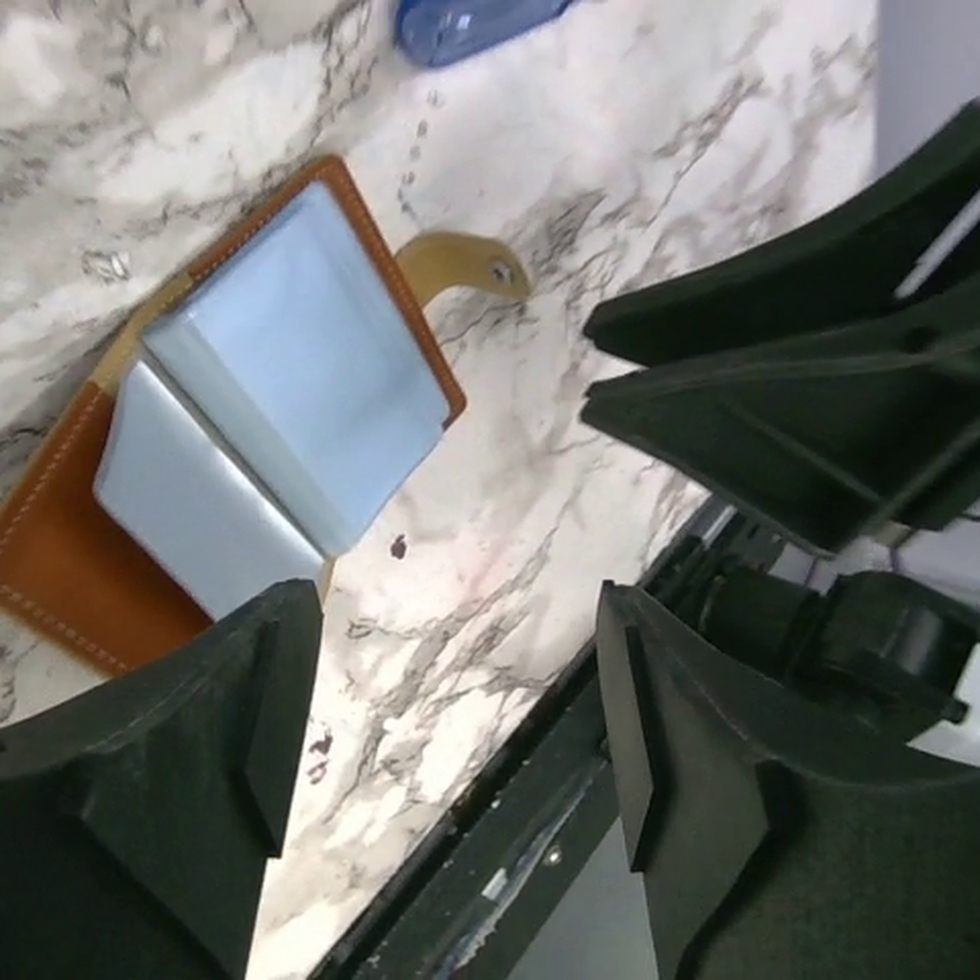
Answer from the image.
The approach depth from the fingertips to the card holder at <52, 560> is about 0.016 m.
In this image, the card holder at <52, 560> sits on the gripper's left.
